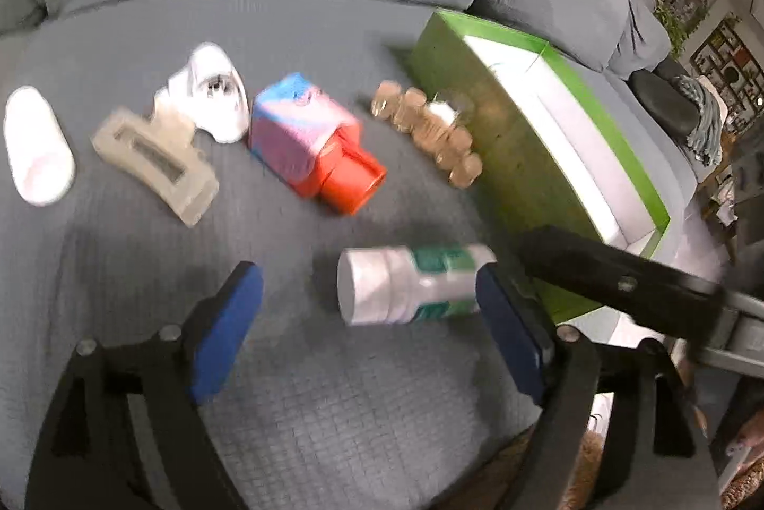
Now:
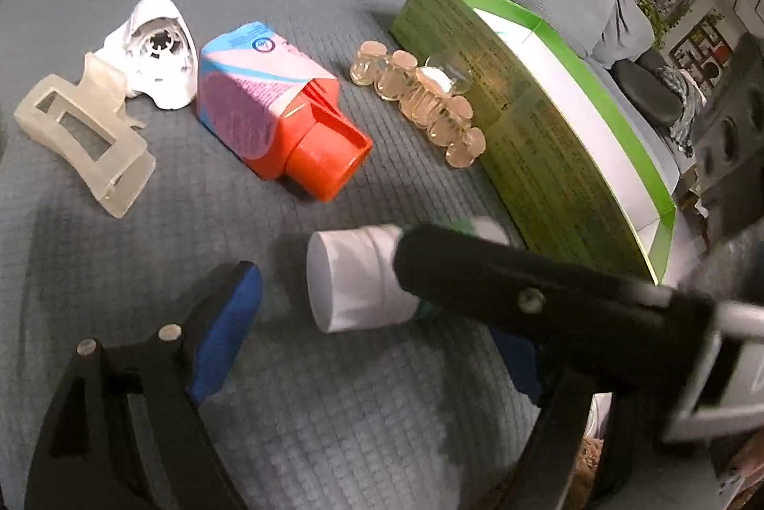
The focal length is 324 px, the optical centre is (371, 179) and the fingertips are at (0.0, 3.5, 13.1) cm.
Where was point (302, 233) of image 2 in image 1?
[333, 240]
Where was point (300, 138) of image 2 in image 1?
[332, 169]
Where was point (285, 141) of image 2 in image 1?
[320, 171]
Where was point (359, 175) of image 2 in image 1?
[377, 195]
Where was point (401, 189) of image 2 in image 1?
[411, 207]
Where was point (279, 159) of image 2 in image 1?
[316, 183]
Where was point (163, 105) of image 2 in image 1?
[220, 139]
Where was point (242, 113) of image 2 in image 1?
[287, 150]
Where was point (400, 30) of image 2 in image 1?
[413, 65]
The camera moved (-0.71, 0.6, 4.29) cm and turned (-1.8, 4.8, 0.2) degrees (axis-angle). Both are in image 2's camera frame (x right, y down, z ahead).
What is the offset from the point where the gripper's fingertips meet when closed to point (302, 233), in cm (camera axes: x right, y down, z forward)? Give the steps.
In image 1: (333, 240)
Lens distortion: small
Without the rotation = (333, 240) rotated by (1.8, -4.8, -0.2) degrees = (306, 230)
Parallax in x = 306 - 302 = 4 px, too small to triangulate
Depth by eye ~ 13.5 cm
Right of the camera = (x - centre x) * depth / focal length = (302 - 371) * 13.5 / 324 = -2.9 cm
Down from the camera = (y - centre y) * depth / focal length = (233 - 179) * 13.5 / 324 = 2.2 cm
Offset = (right, down, depth) - fingertips = (-2.9, 2.2, 13.5) - (0.0, 3.5, 13.1) = (-2.9, -1.3, 0.4) cm
Between the fingers? maybe
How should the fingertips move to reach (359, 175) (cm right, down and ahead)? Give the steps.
In image 1: (377, 195)
Lens distortion: small
Without the rotation = (377, 195) rotated by (1.8, -4.8, -0.2) degrees = (350, 185)
Parallax in y = 185 - 175 = 10 px
Pixels from centre = 185 - 179 = 6 px
Depth = (focal length * move down - pixels from centre * move ahead) / parallax = (324 * 0.6 - 6 * 4.29) / 10 = (194.4 - 25.74) / 10 = 168.66 / 10 = 16.9 cm
Right of the camera = (x - centre x) * depth / focal length = (359 - 371) * 16.9 / 324 = -0.6 cm
Down from the camera = (y - centre y) * depth / focal length = (175 - 179) * 16.9 / 324 = -0.2 cm
Offset = (right, down, depth) - fingertips = (-0.6, -0.2, 16.9) - (0.0, 3.5, 13.1) = (-0.6, -3.7, 3.8) cm
Between the fingers? no
